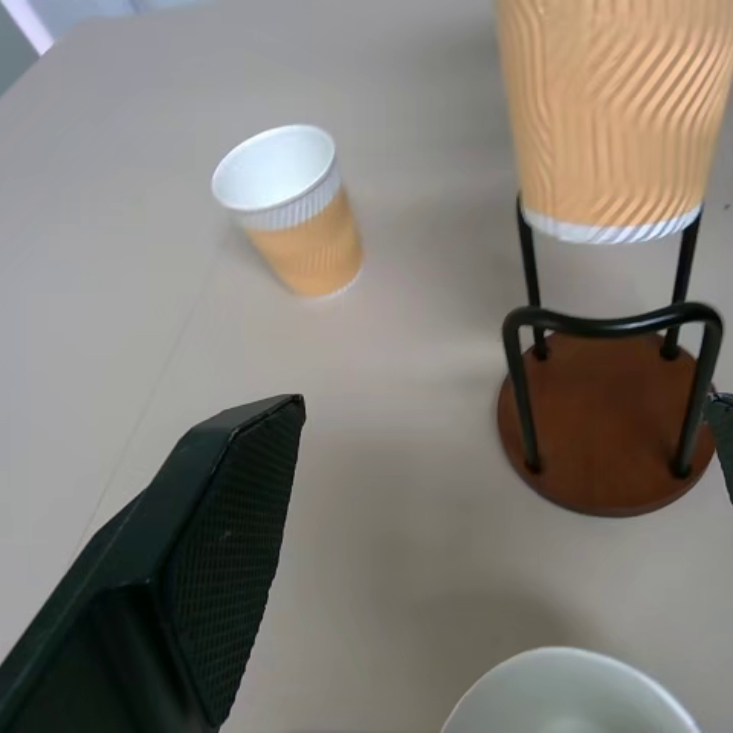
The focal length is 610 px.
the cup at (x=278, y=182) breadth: 6.0 cm
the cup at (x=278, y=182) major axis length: 10.0 cm
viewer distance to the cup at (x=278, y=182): 36.4 cm
